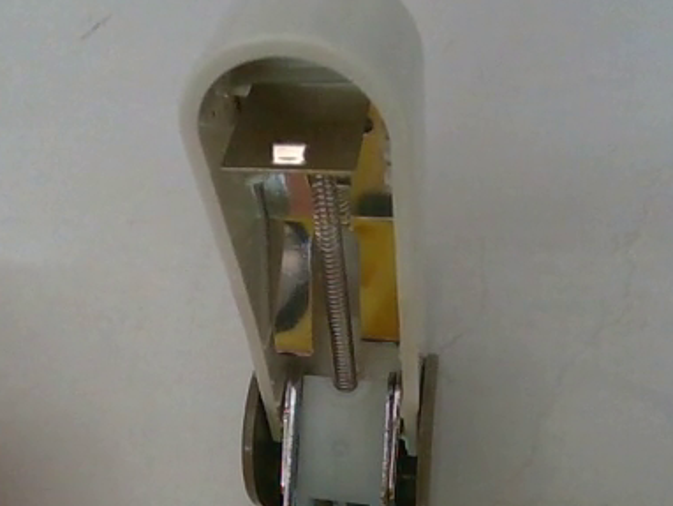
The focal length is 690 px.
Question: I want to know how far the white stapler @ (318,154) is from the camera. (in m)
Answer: 0.068 metres

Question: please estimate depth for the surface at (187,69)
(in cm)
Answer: 14.0 centimetres

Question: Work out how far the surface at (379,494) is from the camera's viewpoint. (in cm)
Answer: 9.6 centimetres

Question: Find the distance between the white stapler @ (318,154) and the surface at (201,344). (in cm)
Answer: 6.8 centimetres

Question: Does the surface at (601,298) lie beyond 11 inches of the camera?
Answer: no

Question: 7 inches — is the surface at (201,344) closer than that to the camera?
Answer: yes

